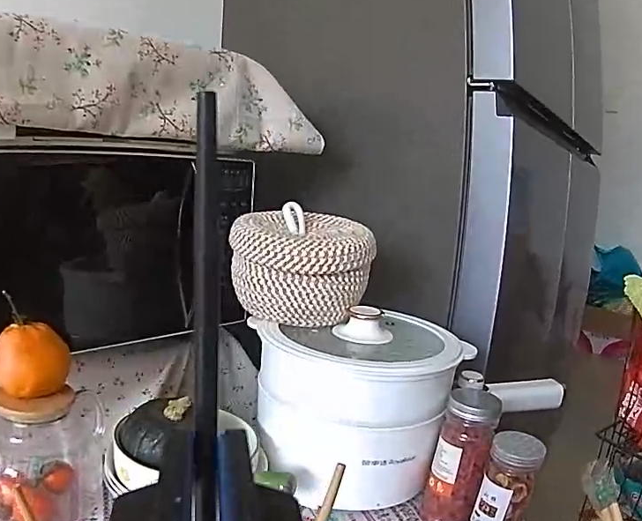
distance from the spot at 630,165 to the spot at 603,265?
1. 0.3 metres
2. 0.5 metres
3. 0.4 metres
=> 2
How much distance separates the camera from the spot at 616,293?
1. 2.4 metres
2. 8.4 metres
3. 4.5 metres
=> 1
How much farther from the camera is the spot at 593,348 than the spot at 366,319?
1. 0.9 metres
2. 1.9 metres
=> 2
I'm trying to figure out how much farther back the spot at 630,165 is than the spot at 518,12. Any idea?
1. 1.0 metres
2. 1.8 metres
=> 2
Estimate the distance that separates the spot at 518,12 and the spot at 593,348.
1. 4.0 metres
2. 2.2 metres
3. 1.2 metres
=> 2
